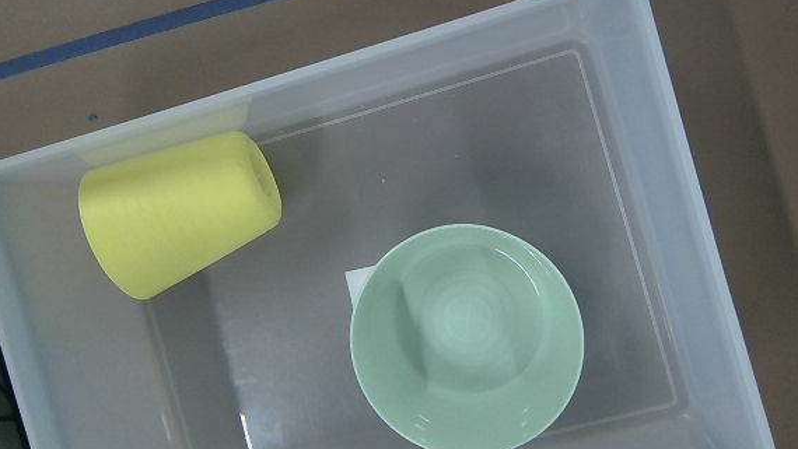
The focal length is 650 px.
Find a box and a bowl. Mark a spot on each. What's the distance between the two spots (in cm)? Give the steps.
Box: at (669, 190), depth ≈ 29.9 cm
Bowl: at (468, 340), depth ≈ 37.5 cm
Gap in the image plane ≈ 12.5 cm
Depth gap = 37.5 - 29.9 = 7.6 cm
Distance = √(gap in the image plane² + depth gap²) = √(12.5² + 7.6²) = 14.6 cm
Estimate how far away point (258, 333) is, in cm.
39.1
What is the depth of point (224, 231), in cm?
33.3
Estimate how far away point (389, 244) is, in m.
0.382
